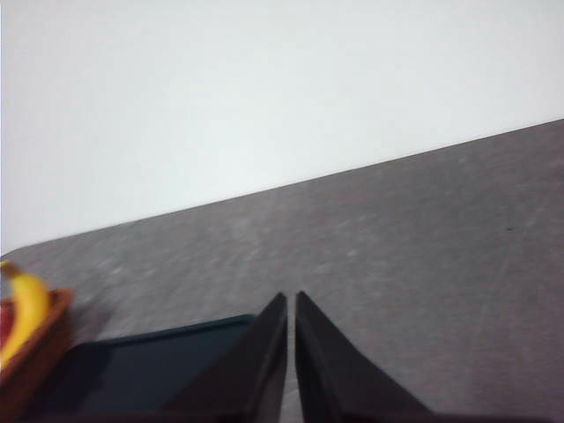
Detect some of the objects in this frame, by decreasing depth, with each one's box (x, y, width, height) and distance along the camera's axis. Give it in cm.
1. red fruit: [0, 306, 13, 39], 50.5 cm
2. yellow banana: [0, 261, 50, 106], 49.1 cm
3. brown basket: [0, 289, 73, 133], 46.0 cm
4. dark tray: [22, 315, 232, 103], 43.7 cm

